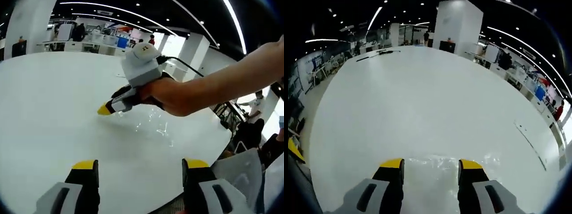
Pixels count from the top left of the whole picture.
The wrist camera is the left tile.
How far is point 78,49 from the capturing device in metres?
1.669

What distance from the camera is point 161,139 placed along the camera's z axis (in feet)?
0.945

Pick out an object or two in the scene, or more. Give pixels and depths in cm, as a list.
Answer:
- bag [154, 125]: 32.8 cm

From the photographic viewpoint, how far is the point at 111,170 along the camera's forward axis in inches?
6.62

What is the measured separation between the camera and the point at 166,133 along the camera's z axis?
0.319 m

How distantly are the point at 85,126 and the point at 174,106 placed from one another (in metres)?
0.207

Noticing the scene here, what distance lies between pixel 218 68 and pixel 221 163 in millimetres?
5233

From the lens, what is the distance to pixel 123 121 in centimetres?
29.2

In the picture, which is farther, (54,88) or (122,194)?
(54,88)

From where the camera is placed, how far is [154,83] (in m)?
0.193

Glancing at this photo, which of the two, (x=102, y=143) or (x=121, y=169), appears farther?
(x=102, y=143)

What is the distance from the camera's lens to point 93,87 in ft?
1.235

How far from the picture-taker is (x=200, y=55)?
12.400 ft

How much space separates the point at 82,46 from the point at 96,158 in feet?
7.917

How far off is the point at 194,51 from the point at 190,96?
15.859ft

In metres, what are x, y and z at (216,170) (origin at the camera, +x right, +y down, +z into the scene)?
(0.254, 0.208, 0.235)

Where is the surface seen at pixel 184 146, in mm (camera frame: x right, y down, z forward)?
(135, 123, 295)

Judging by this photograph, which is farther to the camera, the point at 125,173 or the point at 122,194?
the point at 125,173
